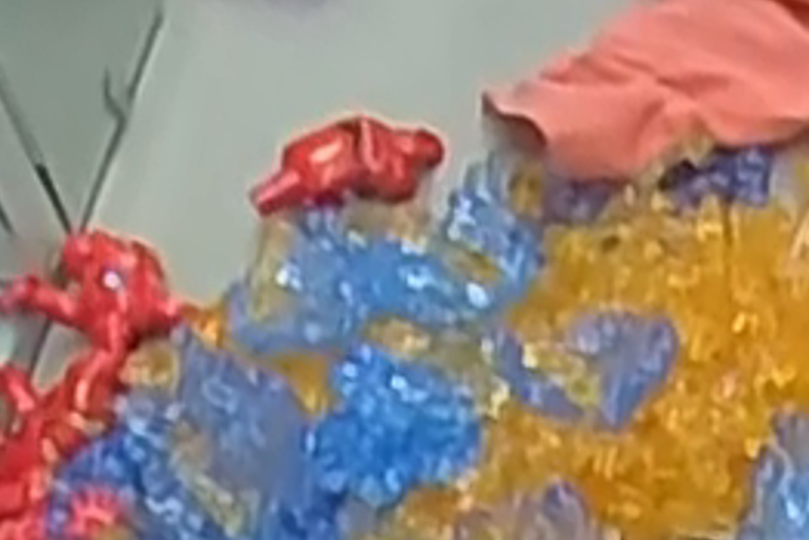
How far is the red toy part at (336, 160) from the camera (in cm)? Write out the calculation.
Endpoints: (265, 176), (445, 157)
Real size ≈ 3.9 cm
Size in pixels = √((445 − 265)² + (176 − 157)²) = 181 px
Focal length ≈ 2040 px
Distance from the camera = focal length × real size ÷ size in pixels = 2040 × 3.9 ÷ 181 = 44.0 cm
